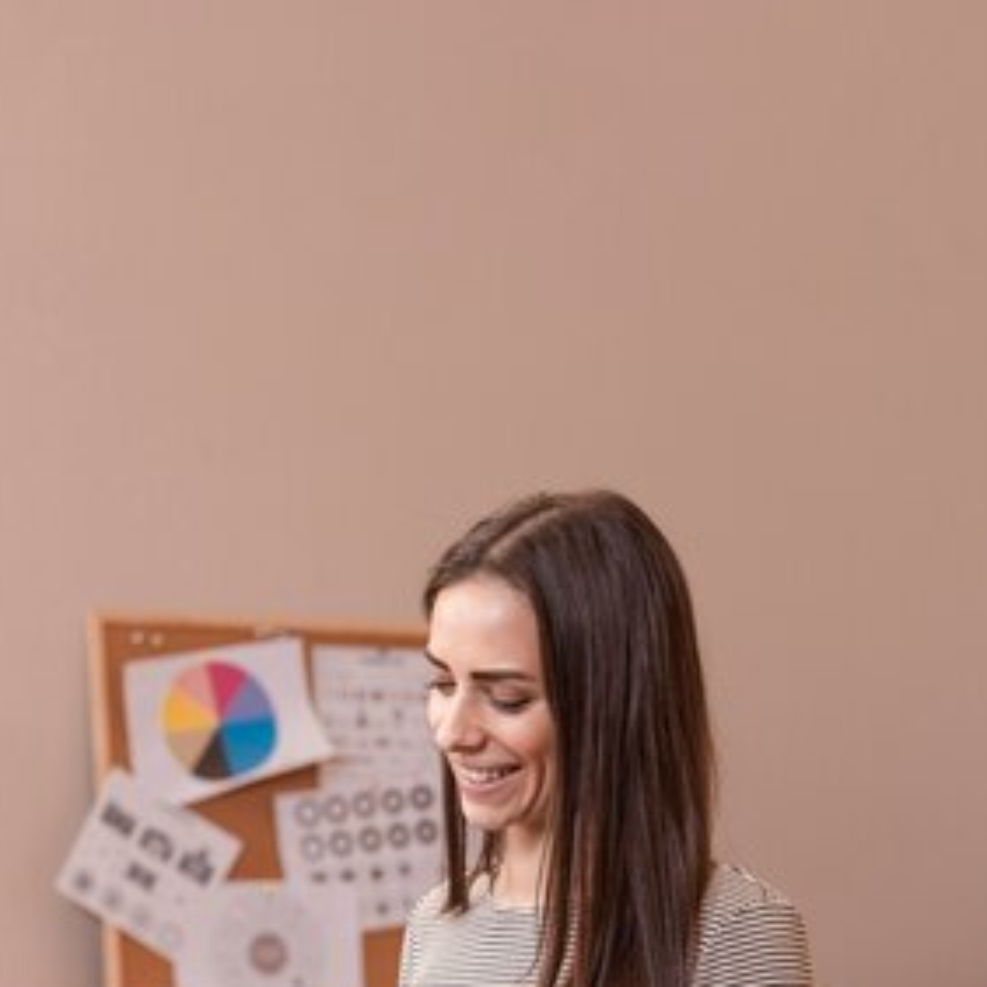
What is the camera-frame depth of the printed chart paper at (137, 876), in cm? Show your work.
Edge pixels: (78, 829), (209, 902)
Actual size across the line of sight ≈ 21.3 cm
Size in pixels = √((209 − 78)² + (902 − 829)²) = 150 px
Focal length ≈ 3060 px
Distance from the camera = focal length × actual size / size in pixels = 3060 × 21.3 / 150 = 434.5 cm
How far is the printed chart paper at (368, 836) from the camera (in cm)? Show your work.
Edge pixels: (366, 764), (367, 930)
Actual size across the line of sight ≈ 24.6 cm
Size in pixels = √((367 − 366)² + (930 − 764)²) = 166 px
Distance from the camera = focal length × actual size / size in pixels = 3060 × 24.6 / 166 = 453.5 cm
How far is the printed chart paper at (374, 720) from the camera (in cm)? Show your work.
Edge pixels: (377, 645), (377, 771)
Actual size across the line of sight ≈ 18.7 cm
Size in pixels = 771 − 645 = 126 px
Distance from the camera = focal length × actual size / size in pixels = 3060 × 18.7 / 126 = 454.1 cm
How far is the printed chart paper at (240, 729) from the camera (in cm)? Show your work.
Edge pixels: (129, 766), (328, 733)
Actual size across the line of sight ≈ 29.1 cm
Size in pixels = √((328 − 129)² + (766 − 733)²) = 202 px
Distance from the camera = focal length × actual size / size in pixels = 3060 × 29.1 / 202 = 440.8 cm
